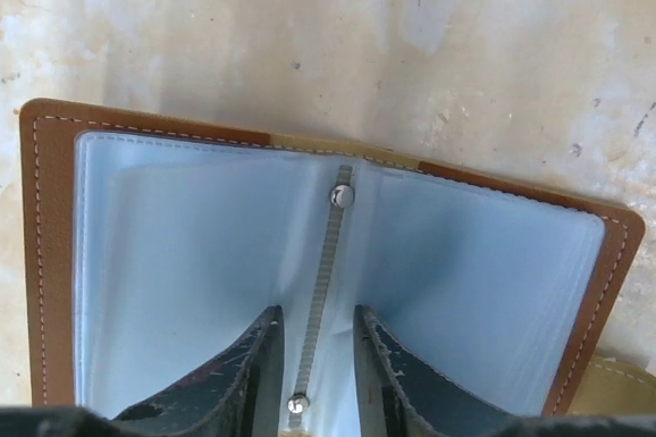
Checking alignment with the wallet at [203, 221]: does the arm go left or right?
Left.
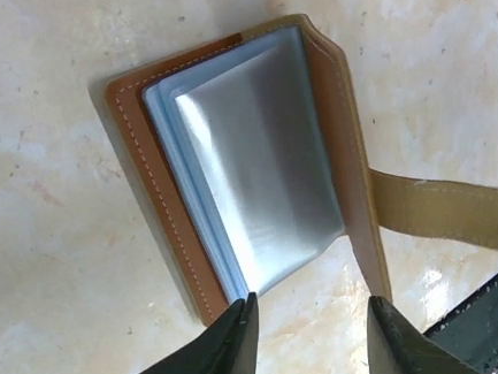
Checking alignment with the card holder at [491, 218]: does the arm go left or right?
Right.
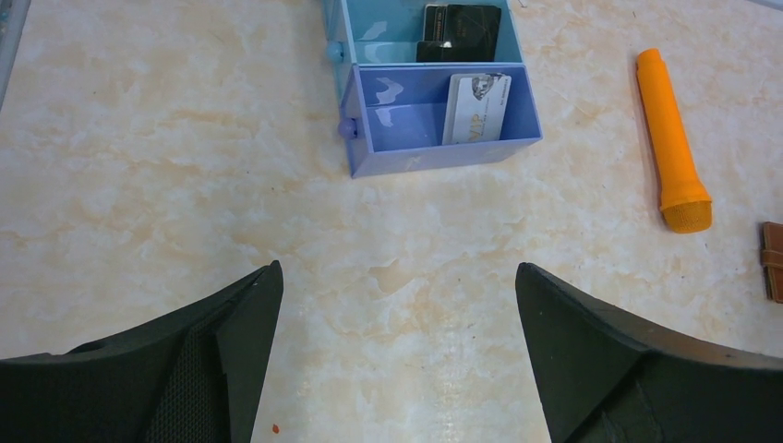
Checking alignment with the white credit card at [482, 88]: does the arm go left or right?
Right.
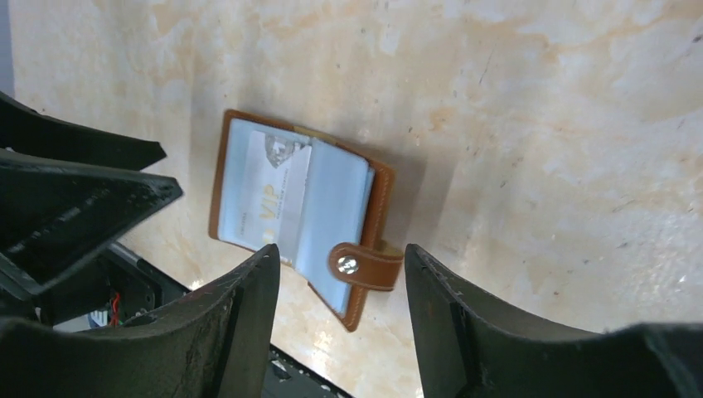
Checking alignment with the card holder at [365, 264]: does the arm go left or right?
Right.
